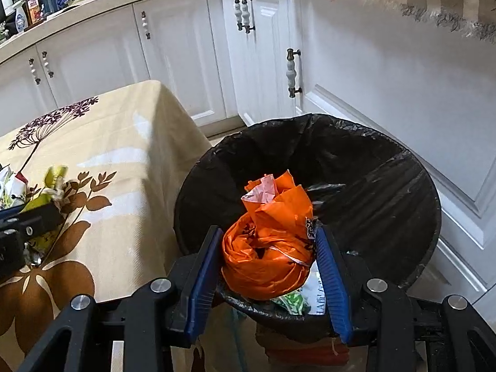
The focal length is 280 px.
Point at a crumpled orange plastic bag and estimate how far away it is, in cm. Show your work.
Position in the image: (270, 234)
Endpoints: (224, 237), (309, 234)
Size in the image = sqrt((309 - 224)^2 + (237 - 234)^2) = 85 px
Real size: about 3.6 cm
Distance = focal length * real size / size in the image = 280 * 3.6 / 85 = 11.9 cm
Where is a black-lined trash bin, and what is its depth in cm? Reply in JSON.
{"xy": [381, 163], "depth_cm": 32.7}
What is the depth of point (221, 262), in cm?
10.8
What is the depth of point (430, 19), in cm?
20.6
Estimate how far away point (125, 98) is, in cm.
31.4
